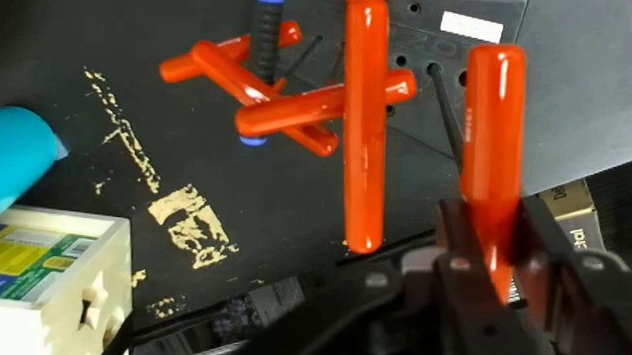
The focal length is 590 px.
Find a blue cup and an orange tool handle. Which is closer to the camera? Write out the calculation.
Blue cup: pixel (5, 141), depth ≈ 43.0 cm
Orange tool handle: pixel (494, 93), depth ≈ 15.5 cm
Depths: 15.5 < 43.0
Closer to the camera: orange tool handle
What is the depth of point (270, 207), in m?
0.516
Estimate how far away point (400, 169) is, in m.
0.502
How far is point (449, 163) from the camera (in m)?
0.500
